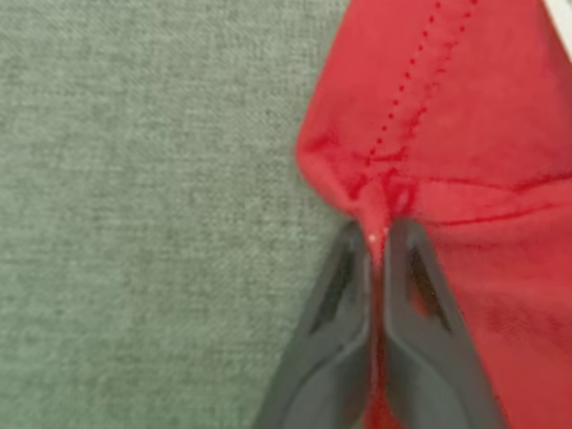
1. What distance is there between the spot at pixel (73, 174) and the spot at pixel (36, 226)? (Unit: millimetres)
10 millimetres.
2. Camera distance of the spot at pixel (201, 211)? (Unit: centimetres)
10.7 centimetres.
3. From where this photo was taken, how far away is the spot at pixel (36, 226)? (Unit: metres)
0.106 metres.
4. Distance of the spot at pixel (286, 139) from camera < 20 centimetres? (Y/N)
Y.
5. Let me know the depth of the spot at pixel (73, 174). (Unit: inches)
4.3 inches.
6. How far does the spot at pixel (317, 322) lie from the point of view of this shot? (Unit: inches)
3.3 inches.
